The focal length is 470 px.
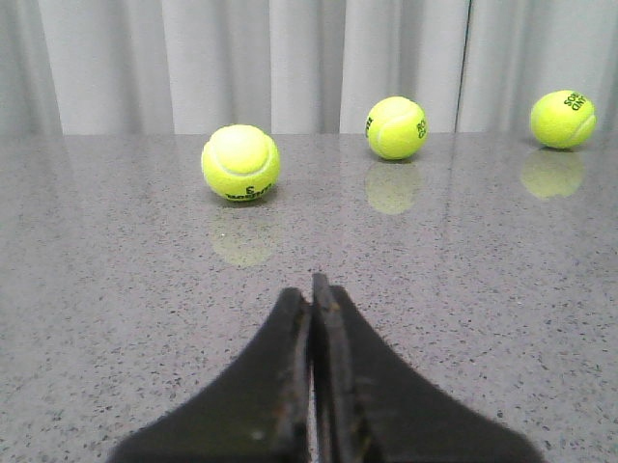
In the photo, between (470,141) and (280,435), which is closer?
(280,435)

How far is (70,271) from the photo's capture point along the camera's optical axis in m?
0.317

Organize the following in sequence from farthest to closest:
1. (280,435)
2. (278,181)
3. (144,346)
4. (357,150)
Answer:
(357,150)
(278,181)
(144,346)
(280,435)

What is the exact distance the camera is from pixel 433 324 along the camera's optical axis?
25.3cm

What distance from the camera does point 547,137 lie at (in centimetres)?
55.1

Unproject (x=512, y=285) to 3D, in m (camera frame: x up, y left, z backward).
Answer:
(-0.045, -0.122, -0.287)

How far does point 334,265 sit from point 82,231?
0.676ft

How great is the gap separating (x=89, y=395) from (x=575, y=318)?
0.245 metres

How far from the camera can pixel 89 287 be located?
29.7cm

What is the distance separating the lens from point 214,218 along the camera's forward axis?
1.292 feet

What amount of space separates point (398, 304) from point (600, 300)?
0.374 feet

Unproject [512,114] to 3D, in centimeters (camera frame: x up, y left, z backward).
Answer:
(13.3, -28.1, -66.1)

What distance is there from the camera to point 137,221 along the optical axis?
0.391m

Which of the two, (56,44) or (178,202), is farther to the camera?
(56,44)

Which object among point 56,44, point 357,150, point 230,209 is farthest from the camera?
point 56,44

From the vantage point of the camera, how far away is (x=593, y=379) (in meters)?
0.213

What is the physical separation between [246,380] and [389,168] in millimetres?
450

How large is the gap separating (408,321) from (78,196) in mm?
342

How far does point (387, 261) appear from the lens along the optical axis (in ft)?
1.042

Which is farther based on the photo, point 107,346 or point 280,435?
point 107,346

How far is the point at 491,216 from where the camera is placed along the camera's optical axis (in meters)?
0.384

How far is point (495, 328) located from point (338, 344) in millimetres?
188

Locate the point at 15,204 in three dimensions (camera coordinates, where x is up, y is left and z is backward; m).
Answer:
(0.005, 0.266, -0.433)
